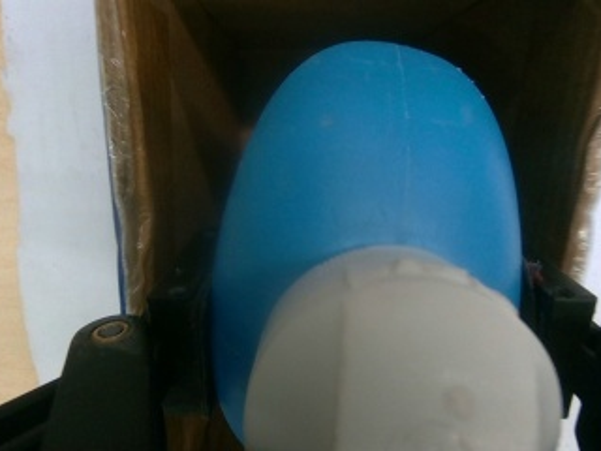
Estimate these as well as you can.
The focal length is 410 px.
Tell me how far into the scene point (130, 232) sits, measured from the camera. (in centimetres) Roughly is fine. Roughly 9 cm from the viewpoint.
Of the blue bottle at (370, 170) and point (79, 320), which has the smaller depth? The blue bottle at (370, 170) is closest.
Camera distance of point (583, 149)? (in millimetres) It's about 83 mm away.
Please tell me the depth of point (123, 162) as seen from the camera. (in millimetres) 81 mm, roughly.
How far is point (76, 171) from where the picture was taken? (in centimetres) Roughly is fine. I'd estimate 25 cm.
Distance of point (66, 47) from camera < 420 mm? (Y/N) Y
